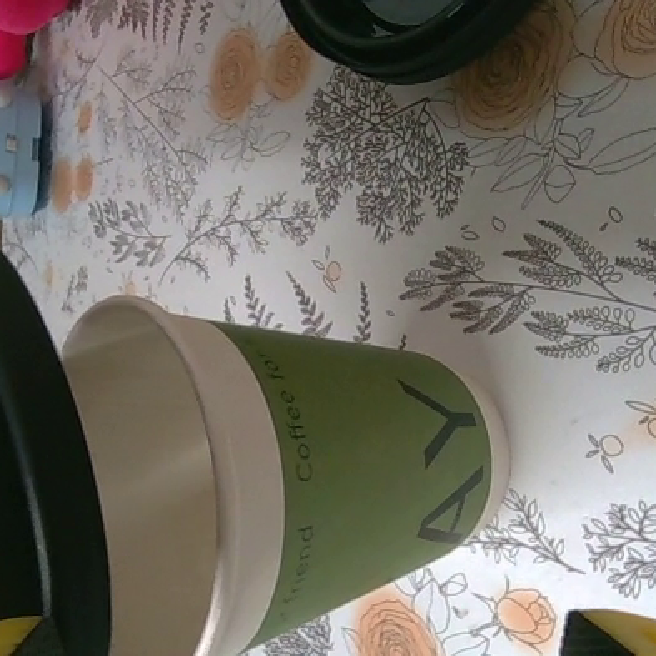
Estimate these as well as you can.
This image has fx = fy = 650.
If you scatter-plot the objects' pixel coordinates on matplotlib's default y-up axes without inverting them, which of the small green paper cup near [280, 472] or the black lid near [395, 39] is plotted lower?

the black lid

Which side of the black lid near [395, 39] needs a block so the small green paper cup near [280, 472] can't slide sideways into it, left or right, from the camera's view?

left

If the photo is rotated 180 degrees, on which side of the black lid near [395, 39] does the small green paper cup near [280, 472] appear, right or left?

right

